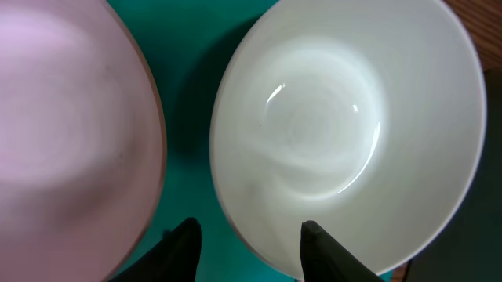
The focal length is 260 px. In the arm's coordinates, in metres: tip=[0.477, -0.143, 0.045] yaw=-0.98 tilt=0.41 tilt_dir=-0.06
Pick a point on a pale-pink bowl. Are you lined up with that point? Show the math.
Pale-pink bowl: at (62, 117)
Where the gripper would land: (249, 231)
Gap right in the image ≈ -0.074 m
Gap up in the image ≈ 0.042 m
Image right, in the arm's axes = (cos(yaw), sin(yaw)) = (cos(-0.98), sin(-0.98)) = (0.557, -0.830)
Image up, in the arm's axes = (-sin(yaw), cos(yaw)) = (0.830, 0.557)
Move = gap right × image right + gap up × image up = -0.074 × (0.557, -0.830) + 0.042 × (0.830, 0.557) = (-0.006, 0.085) m
Goal = tip + move = (0.477, -0.143) + (-0.006, 0.085) = (0.471, -0.058) m
Length of the move = √((-0.006)² + 0.085²) = 0.085 m
Lined up (within 0.02 m)? 0.085 ≥ 0.02, so no
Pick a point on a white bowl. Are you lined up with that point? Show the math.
White bowl: at (345, 117)
Where the gripper would land: (249, 231)
Gap right in the image ≈ 0.064 m
Gap up in the image ≈ 0.041 m
Image right, in the arm's axes = (cos(yaw), sin(yaw)) = (cos(-0.98), sin(-0.98)) = (0.557, -0.830)
Image up, in the arm's axes = (-sin(yaw), cos(yaw)) = (0.830, 0.557)
Move = gap right × image right + gap up × image up = 0.064 × (0.557, -0.830) + 0.041 × (0.830, 0.557) = (0.070, -0.030) m
Goal = tip + move = (0.477, -0.143) + (0.070, -0.030) = (0.547, -0.173) m
Length of the move = √(0.070² + (-0.030)²) = 0.076 m
Lined up (within 0.02 m)? 0.076 ≥ 0.02, so no
